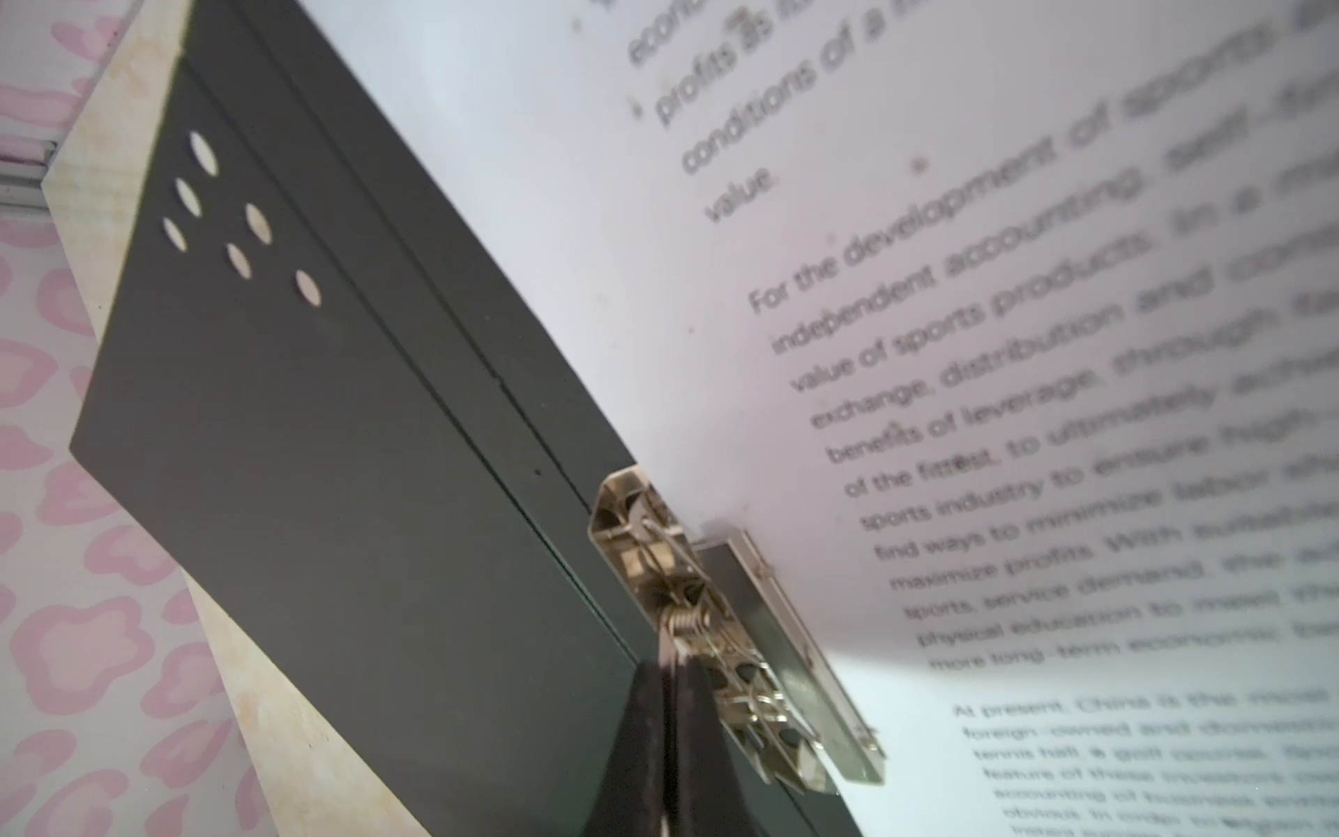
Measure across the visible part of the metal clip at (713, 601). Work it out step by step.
Real size ≈ 8.1 cm
Edge pixels: (622, 471), (820, 752)
Apparent size = √((820 − 622)² + (752 − 471)²) = 344 px
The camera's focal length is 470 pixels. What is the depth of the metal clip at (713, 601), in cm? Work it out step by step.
Distance = focal length × real size / apparent size = 470 × 8.1 / 344 = 11.1 cm
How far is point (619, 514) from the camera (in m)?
0.104
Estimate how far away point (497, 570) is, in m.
0.130
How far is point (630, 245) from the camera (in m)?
0.081
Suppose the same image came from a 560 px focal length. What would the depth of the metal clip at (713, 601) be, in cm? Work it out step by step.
Distance = focal length × real size / apparent size = 560 × 8.1 / 344 = 13.2 cm
